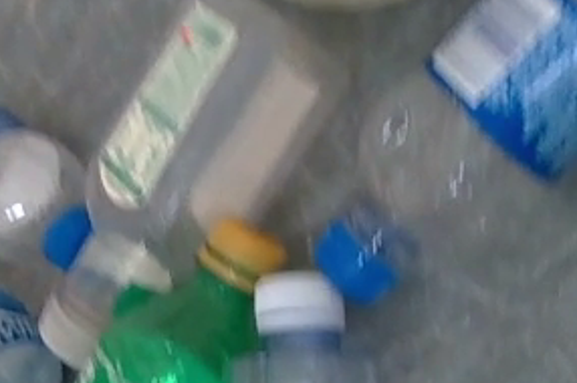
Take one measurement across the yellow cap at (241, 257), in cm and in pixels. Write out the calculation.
Actual span ≈ 2.1 cm
Opposite edges: (229, 283), (255, 231)
Span in the image = √((255 - 229)² + (283 - 231)²) = 58 px
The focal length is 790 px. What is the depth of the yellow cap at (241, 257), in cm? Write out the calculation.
Depth = focal length × actual span / span in the image = 790 × 2.1 / 58 = 28.6 cm
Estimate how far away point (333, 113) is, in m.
0.320
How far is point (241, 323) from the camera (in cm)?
29.7
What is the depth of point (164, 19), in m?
0.385
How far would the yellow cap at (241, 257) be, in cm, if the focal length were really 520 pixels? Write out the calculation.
Depth = focal length × actual span / span in the image = 520 × 2.1 / 58 = 18.8 cm
